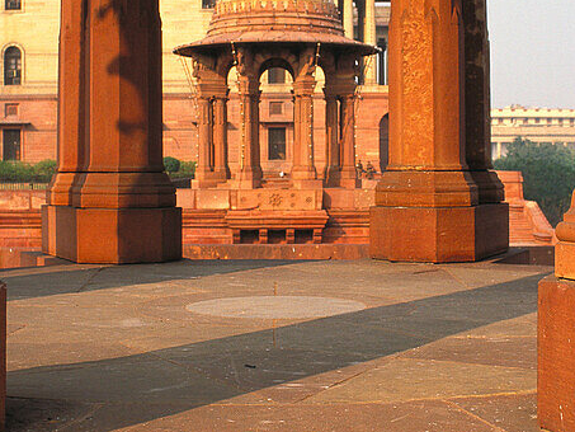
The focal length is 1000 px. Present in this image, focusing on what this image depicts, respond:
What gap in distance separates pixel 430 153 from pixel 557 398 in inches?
266

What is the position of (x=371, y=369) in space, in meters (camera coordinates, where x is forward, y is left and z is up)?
(5.02, -0.42, -0.75)

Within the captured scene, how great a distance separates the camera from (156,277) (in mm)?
9435

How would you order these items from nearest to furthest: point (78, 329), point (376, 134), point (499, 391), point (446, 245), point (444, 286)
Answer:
point (499, 391) → point (78, 329) → point (444, 286) → point (446, 245) → point (376, 134)

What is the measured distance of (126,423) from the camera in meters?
3.86

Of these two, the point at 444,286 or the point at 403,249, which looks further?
the point at 403,249

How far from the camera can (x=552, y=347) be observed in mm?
3800

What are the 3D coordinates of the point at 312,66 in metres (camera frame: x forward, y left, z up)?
(27.39, -0.70, 4.10)

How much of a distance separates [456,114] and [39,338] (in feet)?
18.9

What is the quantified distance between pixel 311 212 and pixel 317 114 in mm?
33801

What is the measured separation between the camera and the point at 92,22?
1049 centimetres

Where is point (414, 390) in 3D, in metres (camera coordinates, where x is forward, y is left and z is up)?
(4.46, -0.56, -0.76)

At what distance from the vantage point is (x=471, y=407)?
4126 millimetres

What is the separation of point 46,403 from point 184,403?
1.93ft

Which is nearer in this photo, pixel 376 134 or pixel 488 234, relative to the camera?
pixel 488 234

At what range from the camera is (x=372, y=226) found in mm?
10905

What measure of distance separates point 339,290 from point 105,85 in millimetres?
3600

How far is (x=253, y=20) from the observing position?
29.5 m

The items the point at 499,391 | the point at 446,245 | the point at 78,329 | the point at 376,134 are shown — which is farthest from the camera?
the point at 376,134

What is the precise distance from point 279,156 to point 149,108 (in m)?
46.9

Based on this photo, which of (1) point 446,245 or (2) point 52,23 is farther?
(2) point 52,23

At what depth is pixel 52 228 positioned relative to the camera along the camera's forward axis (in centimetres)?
1138

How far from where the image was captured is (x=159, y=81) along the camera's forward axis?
36.0 feet
